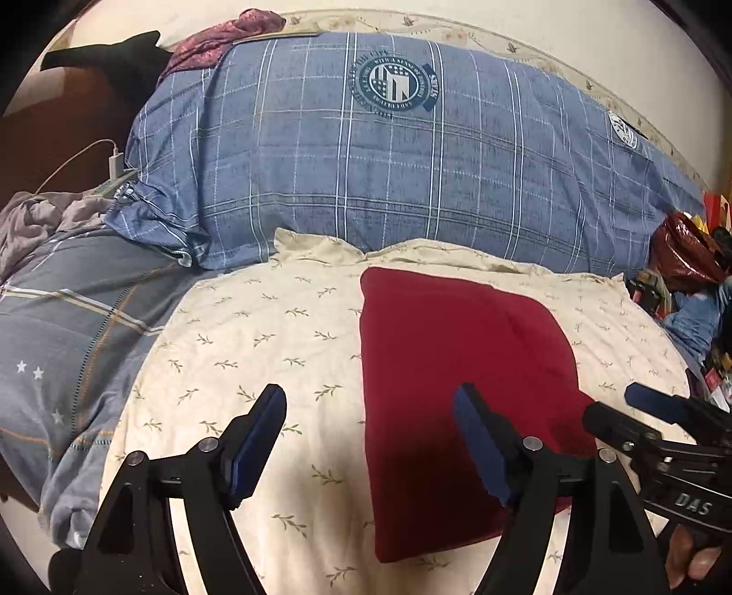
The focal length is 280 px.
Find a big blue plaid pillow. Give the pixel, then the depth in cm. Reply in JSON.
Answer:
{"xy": [389, 169], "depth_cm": 42.4}

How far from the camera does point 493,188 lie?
17.03 inches

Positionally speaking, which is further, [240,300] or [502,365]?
[240,300]

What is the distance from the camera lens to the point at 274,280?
1.265 ft

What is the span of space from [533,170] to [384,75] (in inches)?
12.51

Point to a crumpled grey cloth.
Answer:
[41, 219]

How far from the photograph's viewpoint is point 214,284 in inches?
15.25

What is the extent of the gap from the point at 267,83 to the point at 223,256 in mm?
332

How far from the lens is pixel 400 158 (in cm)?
42.1

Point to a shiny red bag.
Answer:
[682, 251]

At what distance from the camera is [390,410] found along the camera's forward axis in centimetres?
18.2

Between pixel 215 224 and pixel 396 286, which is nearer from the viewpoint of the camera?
pixel 396 286

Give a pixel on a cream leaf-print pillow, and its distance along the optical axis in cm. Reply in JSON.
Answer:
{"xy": [255, 338], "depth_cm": 29.4}

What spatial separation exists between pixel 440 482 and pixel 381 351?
0.363 feet

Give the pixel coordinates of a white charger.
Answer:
[115,162]

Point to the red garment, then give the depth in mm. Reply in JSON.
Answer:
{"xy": [457, 366], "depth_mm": 200}

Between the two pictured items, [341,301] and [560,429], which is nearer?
[560,429]

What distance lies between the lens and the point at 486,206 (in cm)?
44.2

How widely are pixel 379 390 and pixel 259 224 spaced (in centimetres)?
36.4

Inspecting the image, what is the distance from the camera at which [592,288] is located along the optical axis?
0.443 metres

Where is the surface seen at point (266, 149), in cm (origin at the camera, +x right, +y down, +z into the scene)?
(-16.9, -27.2, 40.2)

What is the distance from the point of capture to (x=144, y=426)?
192 mm

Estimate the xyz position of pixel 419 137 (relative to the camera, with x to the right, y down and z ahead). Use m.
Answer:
(0.086, -0.295, 0.410)
